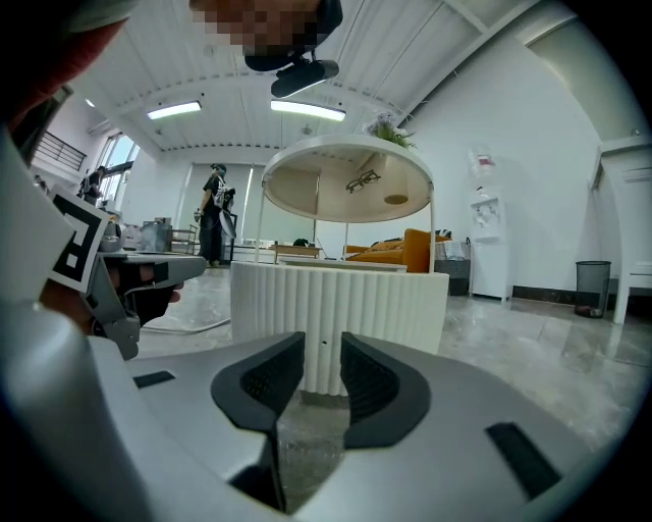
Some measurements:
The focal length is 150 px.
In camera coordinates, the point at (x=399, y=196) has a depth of fifty centimetres.
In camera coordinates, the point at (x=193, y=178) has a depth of two hundred ninety-seven centimetres.
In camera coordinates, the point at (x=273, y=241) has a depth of three hundred fifty centimetres.
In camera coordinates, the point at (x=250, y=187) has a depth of three hundred thirty-one centimetres.
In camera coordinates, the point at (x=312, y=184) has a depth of forty-seven centimetres.
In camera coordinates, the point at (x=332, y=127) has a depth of two hundred fifty centimetres.
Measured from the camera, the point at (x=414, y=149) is one hundred eighty-six centimetres away.
